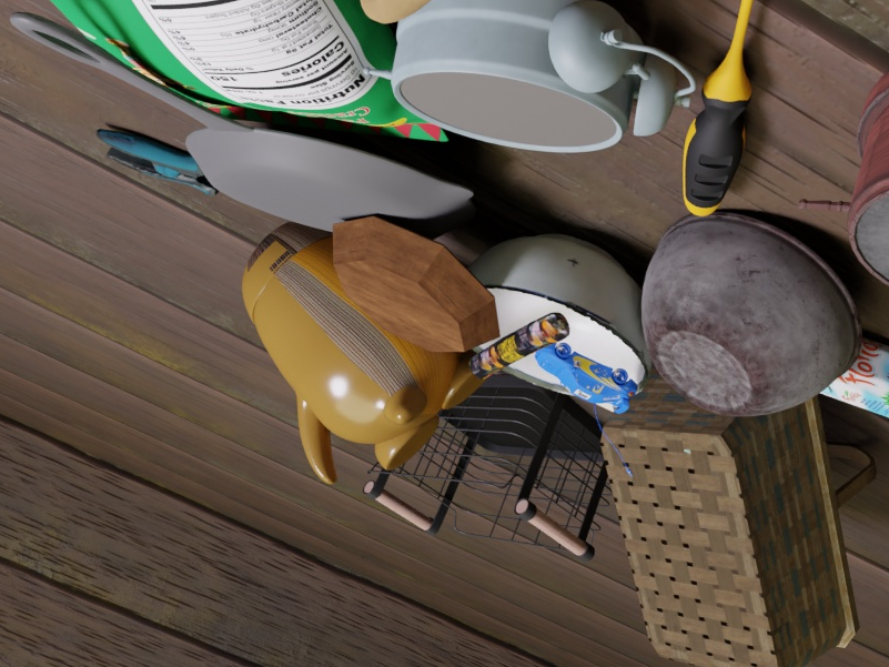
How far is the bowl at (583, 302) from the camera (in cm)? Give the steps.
Endpoints: (482, 284), (637, 284)
Actual size ≈ 11.2 cm
Size in the image = 637 - 482 = 155 px
Focal length ≈ 1020 px
Distance = focal length × actual size / size in the image = 1020 × 11.2 / 155 = 73.7 cm
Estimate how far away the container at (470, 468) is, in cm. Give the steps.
Endpoints: (372, 468), (599, 506)
Actual size ≈ 23.7 cm
Size in the image = √((599 - 372)² + (506 - 468)²) = 230 px
Distance = focal length × actual size / size in the image = 1020 × 23.7 / 230 = 105.1 cm
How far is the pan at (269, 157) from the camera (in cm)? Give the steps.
Endpoints: (11, 23), (468, 207)
Actual size ≈ 30.4 cm
Size in the image = √((468 - 11)² + (207 - 23)²) = 493 px
Distance = focal length × actual size / size in the image = 1020 × 30.4 / 493 = 62.9 cm
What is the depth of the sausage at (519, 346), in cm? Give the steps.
Endpoints: (470, 369), (567, 320)
Actual size ≈ 7.5 cm
Size in the image = √((567 - 470)² + (369 - 320)²) = 109 px
Distance = focal length × actual size / size in the image = 1020 × 7.5 / 109 = 70.2 cm
